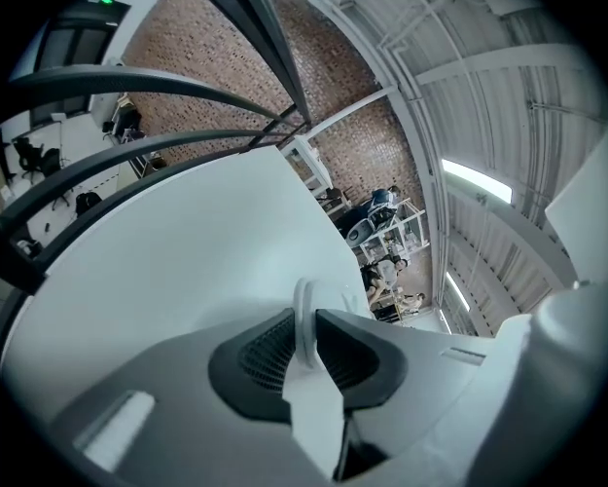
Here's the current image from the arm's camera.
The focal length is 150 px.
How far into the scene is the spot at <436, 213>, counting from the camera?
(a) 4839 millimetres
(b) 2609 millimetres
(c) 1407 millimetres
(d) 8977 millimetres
(b)
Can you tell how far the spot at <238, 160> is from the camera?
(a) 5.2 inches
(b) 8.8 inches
(b)
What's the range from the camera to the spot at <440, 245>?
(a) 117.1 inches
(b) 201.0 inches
(a)
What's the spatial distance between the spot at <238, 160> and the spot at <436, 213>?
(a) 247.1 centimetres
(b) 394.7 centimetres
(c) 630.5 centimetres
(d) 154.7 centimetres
(b)
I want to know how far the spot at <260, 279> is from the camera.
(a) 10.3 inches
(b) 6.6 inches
(b)
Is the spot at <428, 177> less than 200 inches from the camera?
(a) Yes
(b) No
(a)
